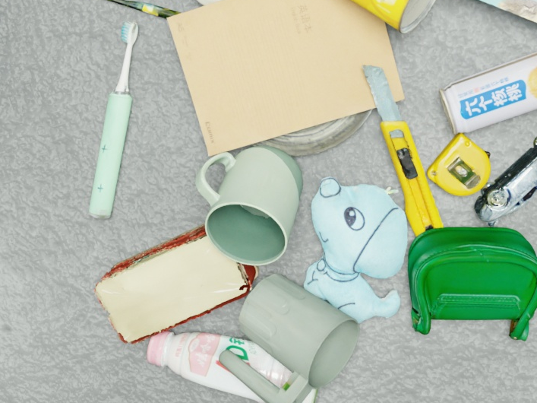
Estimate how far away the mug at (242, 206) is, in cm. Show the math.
Edge pixels: (251, 146), (251, 265)
True size across the line of sight ~ 12.2 cm
Size in pixels = 265 - 146 = 119 px
Focal length ~ 700 px
Distance from the camera = focal length * true size / size in pixels = 700 * 12.2 / 119 = 71.8 cm
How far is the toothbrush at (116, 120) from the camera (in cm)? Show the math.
Edge pixels: (134, 22), (99, 218)
True size across the line of sight ~ 22.1 cm
Size in pixels = sqrt((134 - 99)**2 + (218 - 22)**2) = 199 px
Distance from the camera = focal length * true size / size in pixels = 700 * 22.1 / 199 = 77.7 cm
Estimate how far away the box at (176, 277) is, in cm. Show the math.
Edge pixels: (114, 330), (255, 267)
True size across the line of sight ~ 17.2 cm
Size in pixels = sqrt((255 - 114)**2 + (330 - 267)**2) = 154 px
Distance from the camera = focal length * true size / size in pixels = 700 * 17.2 / 154 = 78.2 cm
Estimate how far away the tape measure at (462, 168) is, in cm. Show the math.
Edge pixels: (479, 146), (445, 191)
True size across the line of sight ~ 5.8 cm
Size in pixels = sqrt((479 - 445)**2 + (191 - 146)**2) = 56 px
Distance from the camera = focal length * true size / size in pixels = 700 * 5.8 / 56 = 72.5 cm
